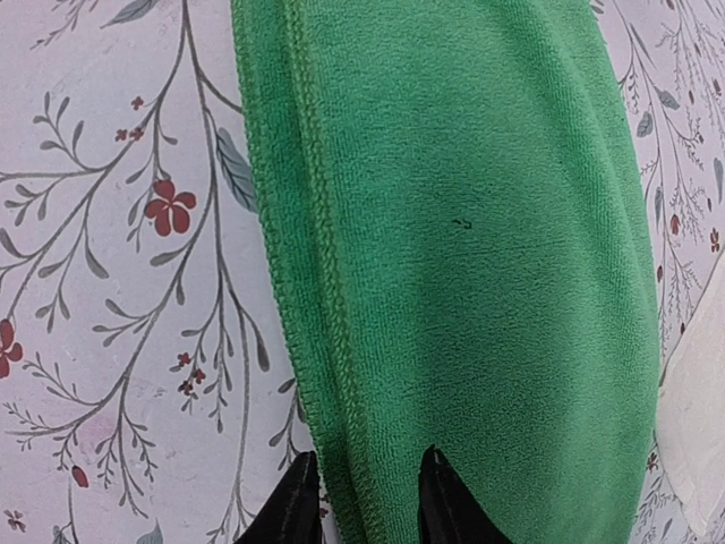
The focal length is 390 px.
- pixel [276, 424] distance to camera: 4.2 inches.
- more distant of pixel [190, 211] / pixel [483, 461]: Pixel [483, 461].
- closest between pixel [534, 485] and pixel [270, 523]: Pixel [270, 523].
